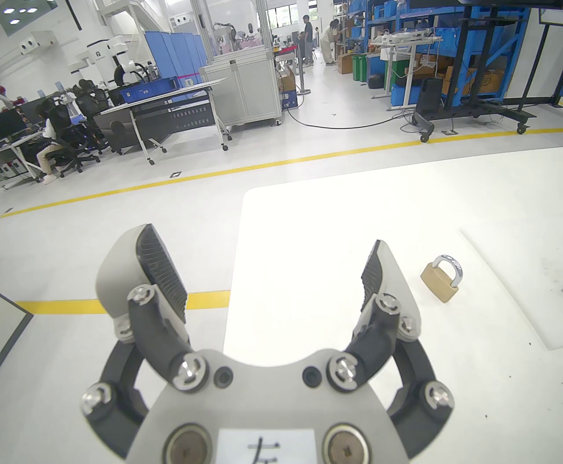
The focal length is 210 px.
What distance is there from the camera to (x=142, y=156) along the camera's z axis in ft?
9.750

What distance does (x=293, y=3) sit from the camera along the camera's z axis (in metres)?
4.962

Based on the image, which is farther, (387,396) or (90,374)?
(90,374)

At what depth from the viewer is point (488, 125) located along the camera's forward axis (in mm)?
1877

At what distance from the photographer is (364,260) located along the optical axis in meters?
0.330

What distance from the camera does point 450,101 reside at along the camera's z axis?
1904 millimetres

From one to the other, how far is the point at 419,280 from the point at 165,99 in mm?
2986

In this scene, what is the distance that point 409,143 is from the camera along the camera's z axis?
1.899m

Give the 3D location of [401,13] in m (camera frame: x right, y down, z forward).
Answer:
(1.934, -3.311, 2.852)

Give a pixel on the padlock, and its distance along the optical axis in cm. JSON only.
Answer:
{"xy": [441, 280], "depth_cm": 25.7}

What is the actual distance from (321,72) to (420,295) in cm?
636.7

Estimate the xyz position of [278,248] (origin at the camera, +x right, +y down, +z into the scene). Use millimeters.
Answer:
(8, 28, 377)

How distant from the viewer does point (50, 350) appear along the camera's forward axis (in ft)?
3.451

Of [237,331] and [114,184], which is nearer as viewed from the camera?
[237,331]

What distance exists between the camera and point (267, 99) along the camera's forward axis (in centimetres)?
269.9

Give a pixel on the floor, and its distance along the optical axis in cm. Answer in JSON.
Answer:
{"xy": [88, 245], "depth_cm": 166.7}

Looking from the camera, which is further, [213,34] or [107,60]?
[107,60]

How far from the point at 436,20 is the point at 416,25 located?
276 mm

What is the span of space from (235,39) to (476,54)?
2636mm
